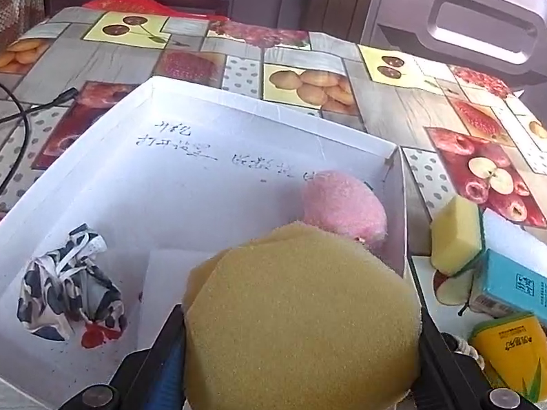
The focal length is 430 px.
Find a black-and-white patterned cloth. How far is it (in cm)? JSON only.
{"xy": [70, 291], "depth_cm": 21.6}
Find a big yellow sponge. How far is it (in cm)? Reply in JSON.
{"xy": [304, 350], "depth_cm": 9.7}
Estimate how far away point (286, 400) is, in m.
0.09
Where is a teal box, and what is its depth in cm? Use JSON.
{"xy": [514, 291], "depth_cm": 29.8}
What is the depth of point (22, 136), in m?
0.35
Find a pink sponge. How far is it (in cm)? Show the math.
Location: (344, 205)
Endpoints: (301, 188), (386, 222)
Apparent span = √((386 − 301)² + (222 − 188)²) = 92 px
Real span ≈ 6.8 cm
Depth = focal length × real span ÷ apparent span = 430 × 6.8 ÷ 92 = 31.8 cm
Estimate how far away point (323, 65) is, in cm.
57.8
